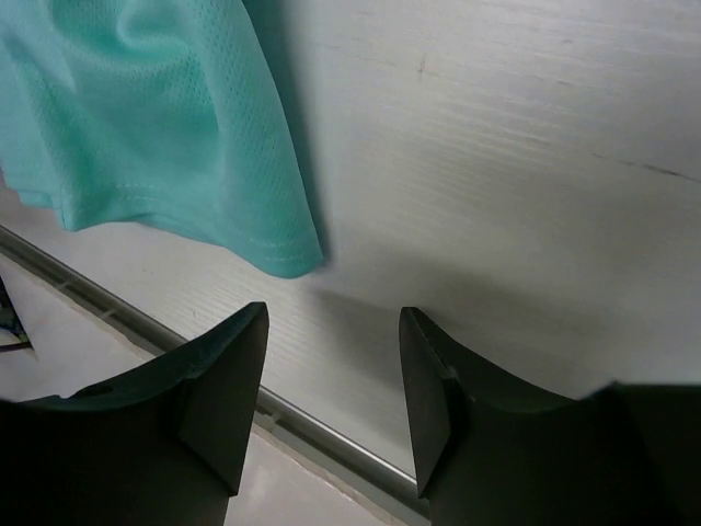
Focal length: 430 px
Let me know whether the spot at pixel (372, 248) is farther from the camera than 40 centimeters. (yes/no)
=> no
Which sits in front relative to the camera, the spot at pixel (483, 313) or the spot at pixel (516, 458)?
=> the spot at pixel (516, 458)
Please compare the spot at pixel (467, 129) and the spot at pixel (192, 501) and say which is nearer to the camera.
=> the spot at pixel (192, 501)
depth from camera for the spot at pixel (375, 31)
[centimeters]
=> 11.4 centimeters
Distance, the spot at pixel (516, 458) to the spot at pixel (192, 501), in centimeters?
=> 6.4 centimeters
How far into the scene is the spot at pixel (514, 33), counting from the camera, in centimeters?
=> 9.7 centimeters
